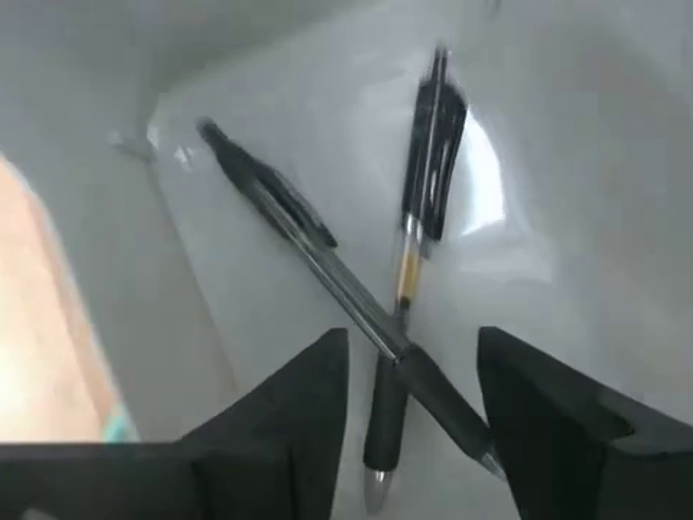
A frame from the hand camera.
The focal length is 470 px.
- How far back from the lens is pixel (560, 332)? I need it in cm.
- 14.7 centimeters
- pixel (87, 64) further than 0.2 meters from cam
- no
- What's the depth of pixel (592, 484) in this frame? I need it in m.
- 0.059 meters
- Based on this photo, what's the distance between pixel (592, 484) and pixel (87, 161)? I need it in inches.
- 5.3 inches
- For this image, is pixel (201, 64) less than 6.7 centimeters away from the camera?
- no
